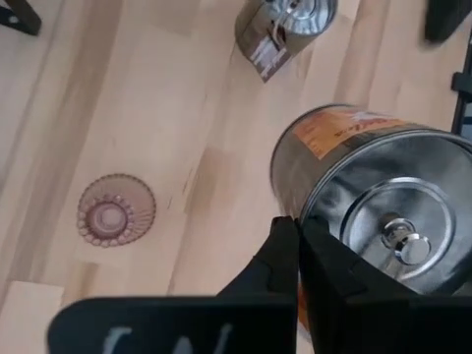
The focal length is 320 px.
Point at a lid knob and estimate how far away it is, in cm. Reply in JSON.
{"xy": [410, 245], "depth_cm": 10.6}
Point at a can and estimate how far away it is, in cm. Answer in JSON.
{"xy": [412, 193], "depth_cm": 11.0}
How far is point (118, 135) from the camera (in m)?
0.311
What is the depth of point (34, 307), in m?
0.288
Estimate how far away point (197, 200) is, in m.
0.339
